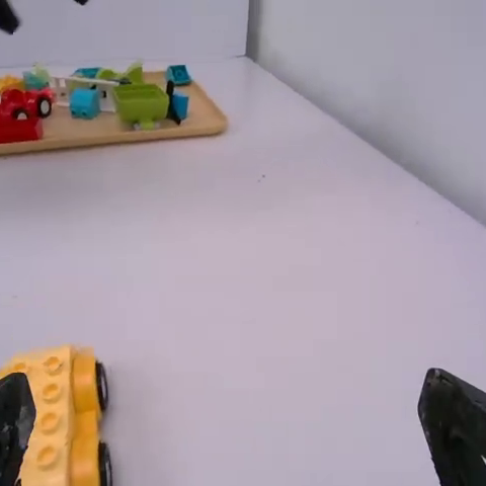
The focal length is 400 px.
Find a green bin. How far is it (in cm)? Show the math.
Pixel: (141, 102)
Opposite edges: (116, 107), (168, 98)
Size in pixels = sqrt((168 - 116)^2 + (107 - 98)^2) = 53 px
Physical size ≈ 6.6 cm
Distance = focal length * physical size / size in pixels = 400 * 6.6 / 53 = 49.8 cm
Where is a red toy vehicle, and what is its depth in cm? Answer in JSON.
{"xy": [24, 104], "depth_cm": 51.8}
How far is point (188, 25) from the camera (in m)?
0.798
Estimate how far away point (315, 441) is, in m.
0.220
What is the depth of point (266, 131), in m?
0.558
